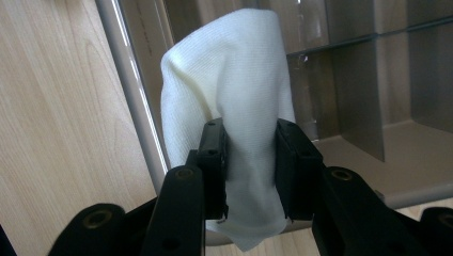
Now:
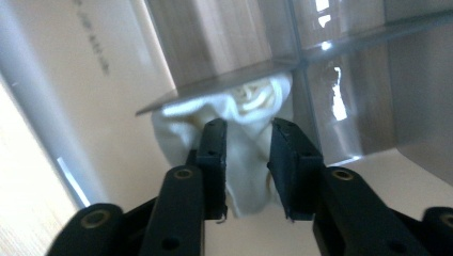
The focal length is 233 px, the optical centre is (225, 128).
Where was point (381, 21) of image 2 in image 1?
[327, 43]
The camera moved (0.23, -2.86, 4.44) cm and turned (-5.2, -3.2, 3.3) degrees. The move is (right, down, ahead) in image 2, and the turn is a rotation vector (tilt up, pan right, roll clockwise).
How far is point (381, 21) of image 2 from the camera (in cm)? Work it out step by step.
Match in image 1: (327, 43)
Lens distortion: small
Corrected for the turn = (327, 43) rotated by (5.2, 3.2, -3.3) degrees = (341, 9)
Shift in x = 341 − 381 = -40 px
Pixels from centre = 341 − 225 = 116 px
Depth = (focal length × move right − pixels from centre × move ahead) ÷ shift = (233 × 0.23 − 116 × 4.44) ÷ (-40) = (53.59 − 515.04) ÷ (-40) = -461.45 ÷ (-40) = 11.5 cm
